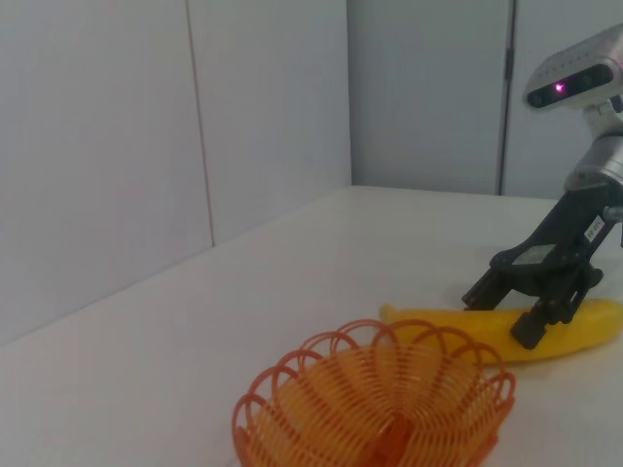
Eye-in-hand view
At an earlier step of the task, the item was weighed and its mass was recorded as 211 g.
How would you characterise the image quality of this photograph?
The image is somewhat soft and hazy, with fairly even lighting.
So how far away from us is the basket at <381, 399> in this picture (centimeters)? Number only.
36.2
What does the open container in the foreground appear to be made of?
It appears to be made of woven plastic strands.
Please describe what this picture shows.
A robotic gripper with black fingers is positioned at a yellow banana on a white surface, with an orange basket in the foreground and pale panels behind.
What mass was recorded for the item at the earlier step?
211 g
